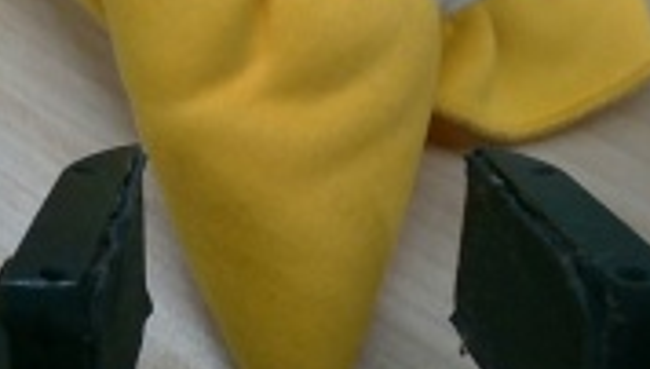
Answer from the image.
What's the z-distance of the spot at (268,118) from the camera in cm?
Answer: 11.9 cm
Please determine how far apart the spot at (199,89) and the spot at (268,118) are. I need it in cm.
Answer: 1.1 cm
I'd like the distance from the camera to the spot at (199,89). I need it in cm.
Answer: 11.9 cm
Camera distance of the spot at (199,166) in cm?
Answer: 11.9 cm
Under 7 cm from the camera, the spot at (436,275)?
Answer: no
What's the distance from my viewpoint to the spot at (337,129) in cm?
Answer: 12.0 cm
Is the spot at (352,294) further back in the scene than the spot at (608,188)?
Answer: no
